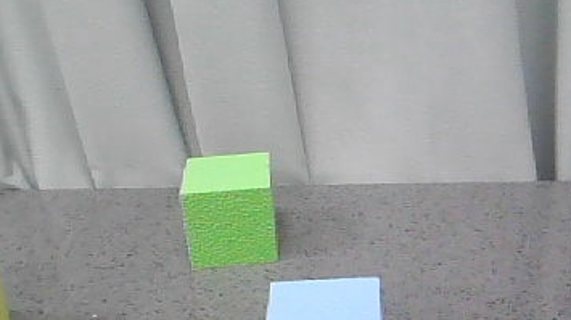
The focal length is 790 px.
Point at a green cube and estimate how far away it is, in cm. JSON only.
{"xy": [227, 187], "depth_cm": 53.9}
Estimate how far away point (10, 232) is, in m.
0.617
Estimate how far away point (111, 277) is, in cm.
55.5
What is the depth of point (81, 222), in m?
0.630
